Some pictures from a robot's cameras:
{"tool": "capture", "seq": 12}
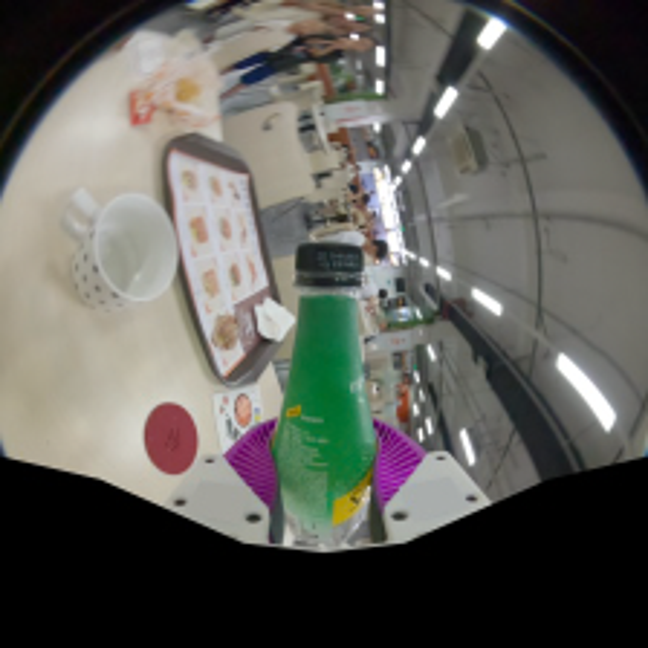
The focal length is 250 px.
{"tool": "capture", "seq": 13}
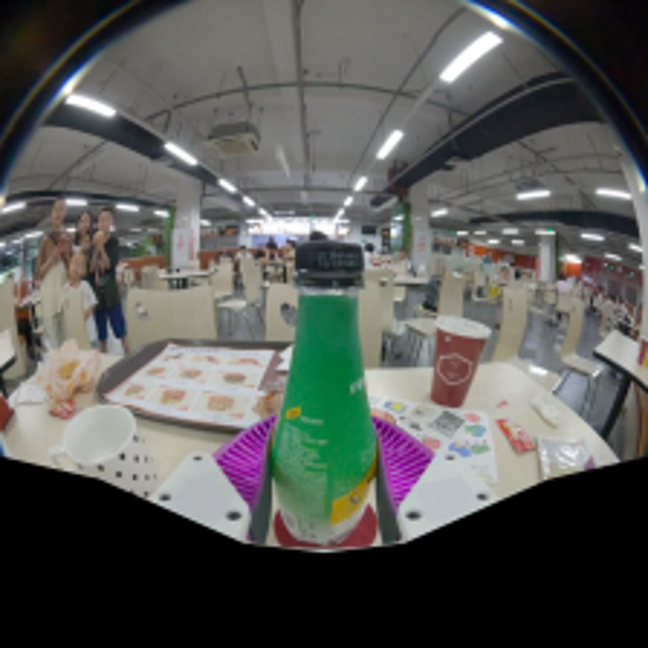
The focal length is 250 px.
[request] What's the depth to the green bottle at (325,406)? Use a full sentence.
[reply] From the lens, the green bottle at (325,406) is about 8.8 cm away.
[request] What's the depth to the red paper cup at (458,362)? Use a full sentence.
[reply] From where the picture was taken, the red paper cup at (458,362) is about 31.9 cm away.
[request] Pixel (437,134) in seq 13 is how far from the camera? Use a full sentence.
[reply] Relative to the camera, pixel (437,134) in seq 13 sits at a depth of 323.0 cm.
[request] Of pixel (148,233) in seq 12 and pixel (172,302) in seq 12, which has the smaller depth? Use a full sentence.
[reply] Weighing pixel (148,233) in seq 12 against pixel (172,302) in seq 12 for camera distance, the nearer is pixel (148,233) in seq 12.
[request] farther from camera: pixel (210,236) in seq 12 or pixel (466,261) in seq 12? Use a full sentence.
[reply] Out of pixel (210,236) in seq 12 and pixel (466,261) in seq 12, the one further from the camera is pixel (466,261) in seq 12.
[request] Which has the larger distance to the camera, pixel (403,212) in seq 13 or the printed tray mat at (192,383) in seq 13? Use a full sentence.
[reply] From the camera's viewpoint, the farther of pixel (403,212) in seq 13 and the printed tray mat at (192,383) in seq 13 is pixel (403,212) in seq 13.
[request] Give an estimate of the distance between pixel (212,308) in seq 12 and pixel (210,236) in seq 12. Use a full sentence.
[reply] Going straight from pixel (212,308) in seq 12 to pixel (210,236) in seq 12 covers 11.8 cm.
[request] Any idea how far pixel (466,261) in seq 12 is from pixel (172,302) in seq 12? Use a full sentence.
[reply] The direct distance between pixel (466,261) in seq 12 and pixel (172,302) in seq 12 works out to 591.6 cm.
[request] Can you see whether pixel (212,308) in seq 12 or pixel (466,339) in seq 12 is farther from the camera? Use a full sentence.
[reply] Of pixel (212,308) in seq 12 and pixel (466,339) in seq 12, the more remote from the camera is pixel (466,339) in seq 12.
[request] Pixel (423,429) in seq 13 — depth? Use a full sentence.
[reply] From the lens, pixel (423,429) in seq 13 is about 29.8 cm away.
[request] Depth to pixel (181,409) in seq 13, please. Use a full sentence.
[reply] Looking through the camera, pixel (181,409) in seq 13 is about 30.3 cm away.
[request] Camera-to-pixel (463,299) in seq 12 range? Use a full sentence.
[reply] The depth of pixel (463,299) in seq 12 is 559.1 cm.
